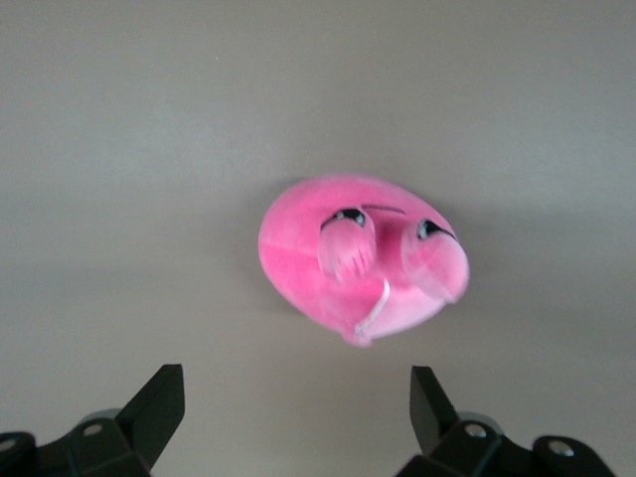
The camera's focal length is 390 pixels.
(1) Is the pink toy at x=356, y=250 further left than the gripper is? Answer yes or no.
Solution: no
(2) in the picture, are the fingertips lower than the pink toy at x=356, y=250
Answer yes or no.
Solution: yes
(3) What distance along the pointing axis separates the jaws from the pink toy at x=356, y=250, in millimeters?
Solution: 93
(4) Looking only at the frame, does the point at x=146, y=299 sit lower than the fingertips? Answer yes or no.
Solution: no
